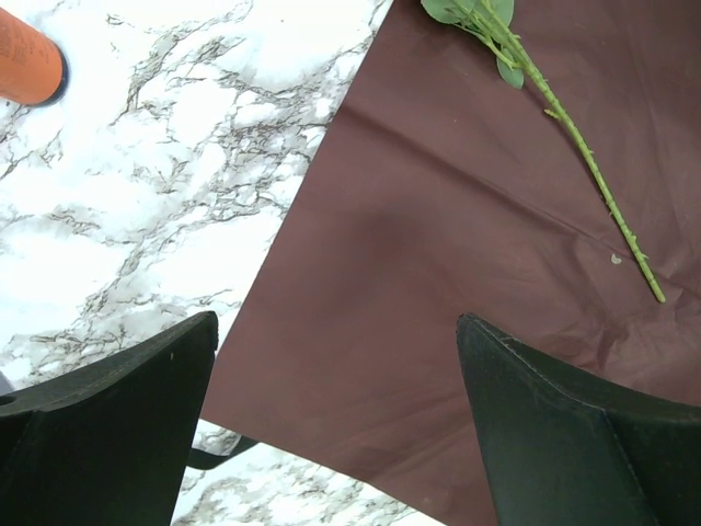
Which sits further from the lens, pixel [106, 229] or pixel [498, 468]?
Of pixel [498, 468] and pixel [106, 229], the more remote from the camera is pixel [106, 229].

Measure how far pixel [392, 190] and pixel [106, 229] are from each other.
The distance of pixel [392, 190] from pixel [106, 229] is about 0.236 meters.

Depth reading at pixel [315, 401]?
The scene depth at pixel [315, 401] is 0.362 meters.

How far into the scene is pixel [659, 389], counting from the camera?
The range from the camera to pixel [659, 389] is 0.364 meters.

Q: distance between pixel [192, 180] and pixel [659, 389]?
The segment joining pixel [192, 180] and pixel [659, 389] has a length of 0.431 meters.

